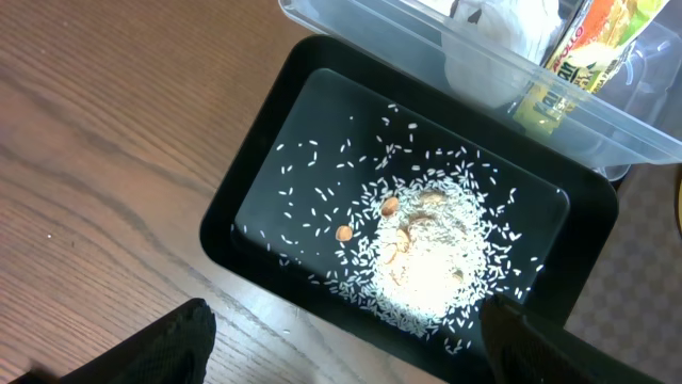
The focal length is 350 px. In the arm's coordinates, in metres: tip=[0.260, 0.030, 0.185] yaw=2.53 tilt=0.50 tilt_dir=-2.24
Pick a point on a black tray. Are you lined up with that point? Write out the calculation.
Black tray: pixel (266, 170)
Where the gripper would land: (334, 243)
Gap right in the picture ~ -0.057 m
Gap up in the picture ~ 0.060 m
Picture right, in the arm's axes = (cos(yaw), sin(yaw)) = (cos(2.53), sin(2.53)) = (-0.819, 0.574)
Picture up, in the arm's axes = (-sin(yaw), cos(yaw)) = (-0.574, -0.819)
Move = gap right * picture right + gap up * picture up = -0.057 * (-0.819, 0.574) + 0.060 * (-0.574, -0.819) = (0.012, -0.082) m
Target = tip + move = (0.260, 0.030) + (0.012, -0.082) = (0.272, -0.052) m
Length of the move = sqrt(0.012**2 + (-0.082)**2) = 0.083 m
Lined up (within 0.02 m)? 0.083 >= 0.02, so no
